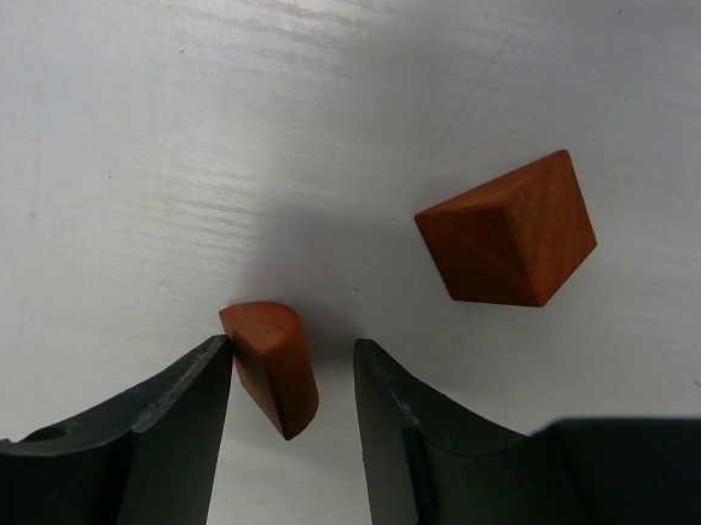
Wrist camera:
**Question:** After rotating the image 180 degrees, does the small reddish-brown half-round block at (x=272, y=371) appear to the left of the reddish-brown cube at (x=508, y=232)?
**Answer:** No

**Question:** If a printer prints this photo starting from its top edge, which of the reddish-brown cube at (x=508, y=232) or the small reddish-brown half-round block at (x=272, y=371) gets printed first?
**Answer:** The reddish-brown cube

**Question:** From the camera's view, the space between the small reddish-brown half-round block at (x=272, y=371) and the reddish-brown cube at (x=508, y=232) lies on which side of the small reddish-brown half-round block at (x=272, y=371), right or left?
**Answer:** Right

